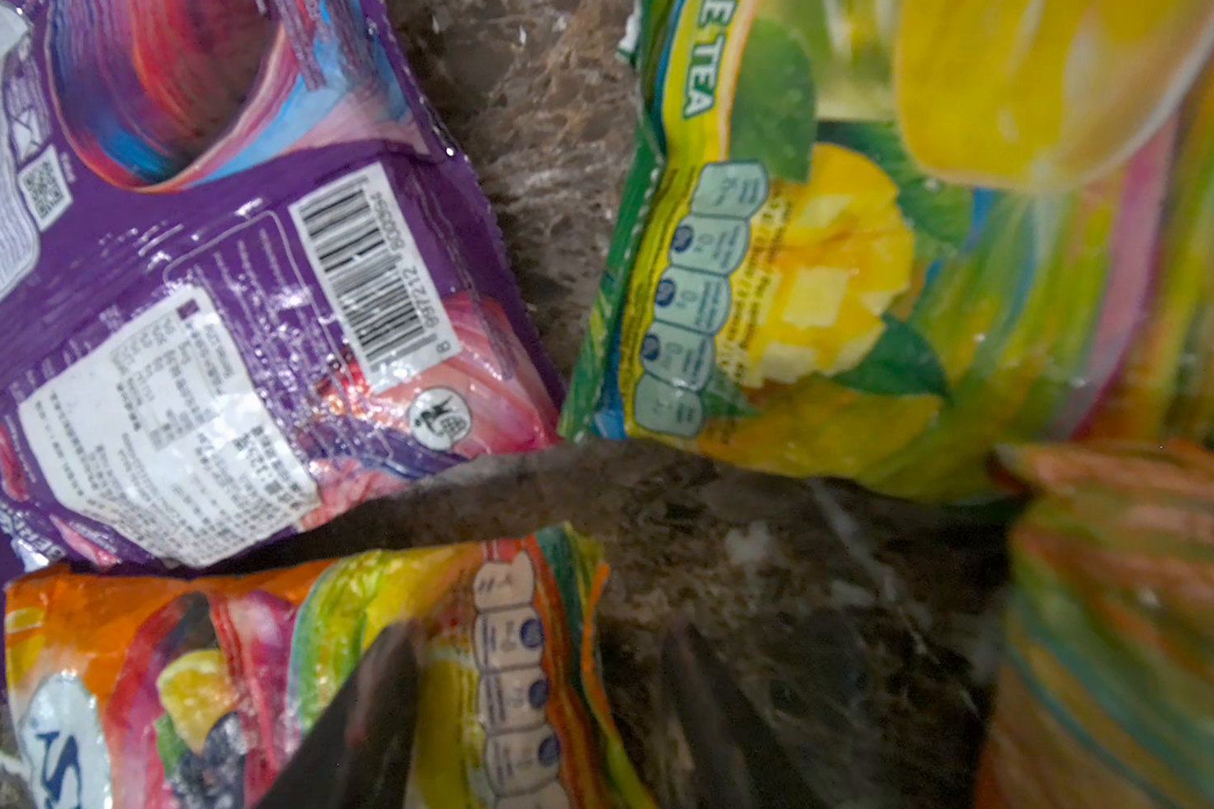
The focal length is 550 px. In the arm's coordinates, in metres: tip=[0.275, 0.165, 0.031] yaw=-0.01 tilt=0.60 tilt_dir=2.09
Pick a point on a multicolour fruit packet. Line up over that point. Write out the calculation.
Multicolour fruit packet: pixel (978, 64)
Spot straight below the gripper: (533, 651)
Gap right in the picture ≈ 0.062 m
Gap up in the picture ≈ 0.080 m
Picture right, in the arm's axes = (cos(yaw), sin(yaw)) = (cos(-0.01), sin(-0.01)) = (1.000, -0.010)
Picture up, in the arm's axes = (-sin(yaw), cos(yaw)) = (0.010, 1.000)
Move = gap right × picture right + gap up × picture up = 0.062 × (1.000, -0.010) + 0.080 × (0.010, 1.000) = (0.063, 0.079) m
New position = tip + move = (0.275, 0.165) + (0.063, 0.079) = (0.338, 0.244) m
Distance to move = √(0.063² + 0.079²) = 0.101 m
Already lined up (within 0.02 m)? 0.101 ≥ 0.02, so no
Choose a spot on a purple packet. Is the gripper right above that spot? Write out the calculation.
Purple packet: pixel (138, 368)
Spot straight below the gripper: (533, 651)
Gap right in the picture ≈ -0.075 m
Gap up in the picture ≈ 0.045 m
Picture right, in the arm's axes = (cos(yaw), sin(yaw)) = (cos(-0.01), sin(-0.01)) = (1.000, -0.010)
Picture up, in the arm's axes = (-sin(yaw), cos(yaw)) = (0.010, 1.000)
Move = gap right × picture right + gap up × picture up = -0.075 × (1.000, -0.010) + 0.045 × (0.010, 1.000) = (-0.075, 0.046) m
New position = tip + move = (0.275, 0.165) + (-0.075, 0.046) = (0.200, 0.211) m
Distance to move = √((-0.075)² + 0.046²) = 0.088 m
Lined up (within 0.02 m)? 0.088 ≥ 0.02, so no
